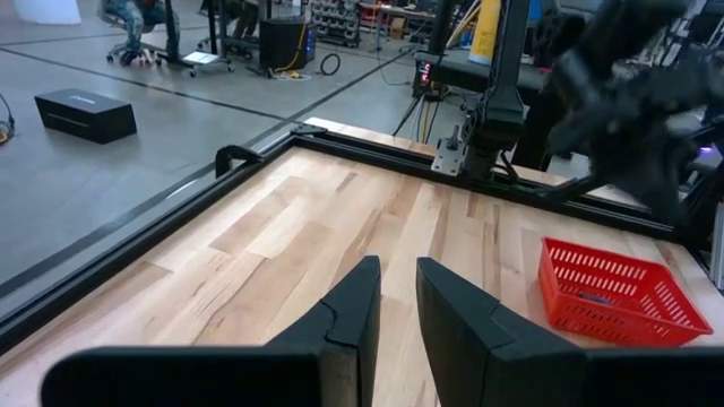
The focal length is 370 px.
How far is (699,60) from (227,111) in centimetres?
325.8

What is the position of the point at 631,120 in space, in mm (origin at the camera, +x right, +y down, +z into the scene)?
(240, -78, 326)

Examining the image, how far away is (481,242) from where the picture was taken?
0.545m

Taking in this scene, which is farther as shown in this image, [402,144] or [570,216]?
[402,144]

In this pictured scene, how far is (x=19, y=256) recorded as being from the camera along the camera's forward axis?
1519mm

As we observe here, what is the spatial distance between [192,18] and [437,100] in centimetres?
485.9

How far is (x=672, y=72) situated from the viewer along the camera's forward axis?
327 mm

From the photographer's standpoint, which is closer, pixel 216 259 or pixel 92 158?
pixel 216 259

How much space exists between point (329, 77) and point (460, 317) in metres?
4.660

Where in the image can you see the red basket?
(617, 299)

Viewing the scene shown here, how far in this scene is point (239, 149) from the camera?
621mm

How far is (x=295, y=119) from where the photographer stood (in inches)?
124.76

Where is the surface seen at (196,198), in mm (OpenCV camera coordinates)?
(-242, -12, 524)

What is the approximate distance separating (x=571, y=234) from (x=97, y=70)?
14.573 feet

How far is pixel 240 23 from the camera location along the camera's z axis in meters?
4.222

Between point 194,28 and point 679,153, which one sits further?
point 194,28

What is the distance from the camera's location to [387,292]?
0.432 metres

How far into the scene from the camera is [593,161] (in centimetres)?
34.7
